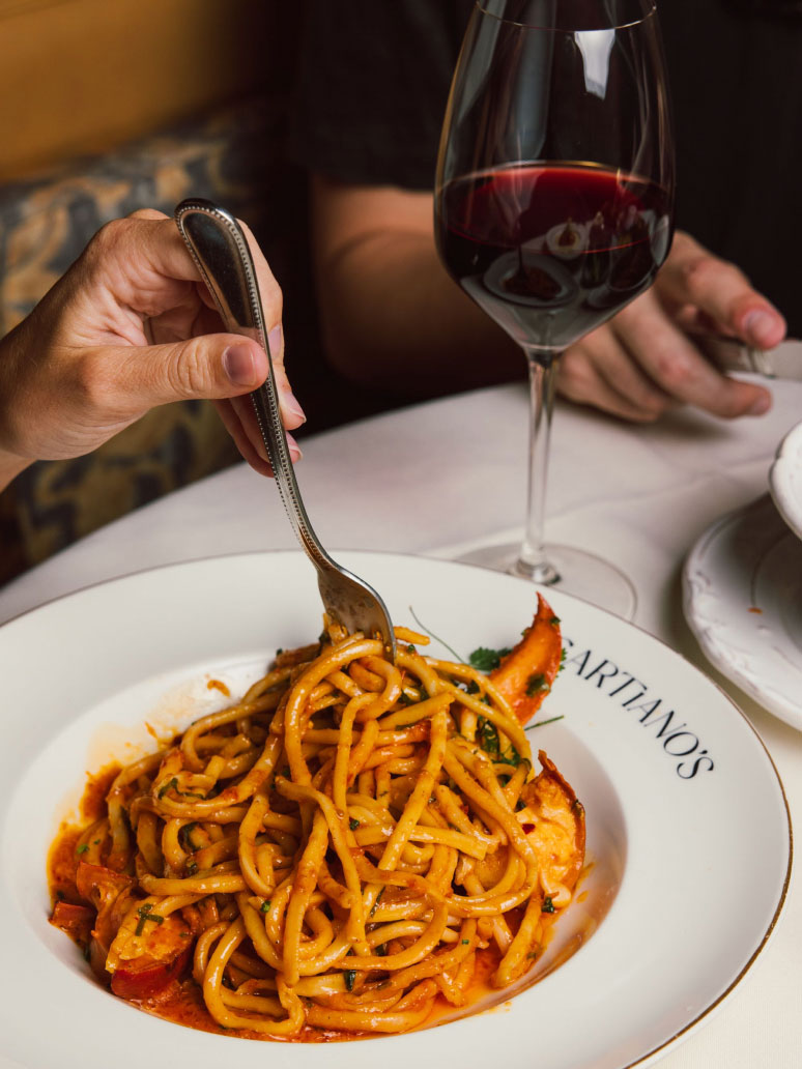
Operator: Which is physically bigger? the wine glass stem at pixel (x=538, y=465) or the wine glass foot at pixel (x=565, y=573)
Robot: wine glass stem
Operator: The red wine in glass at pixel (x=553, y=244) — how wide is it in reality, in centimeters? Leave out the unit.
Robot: 8.6
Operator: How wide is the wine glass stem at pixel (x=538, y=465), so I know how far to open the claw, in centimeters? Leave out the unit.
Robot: 0.7
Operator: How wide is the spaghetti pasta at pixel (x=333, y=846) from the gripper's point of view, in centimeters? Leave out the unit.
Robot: 17.3
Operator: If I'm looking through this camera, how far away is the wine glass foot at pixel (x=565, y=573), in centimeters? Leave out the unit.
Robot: 69.6
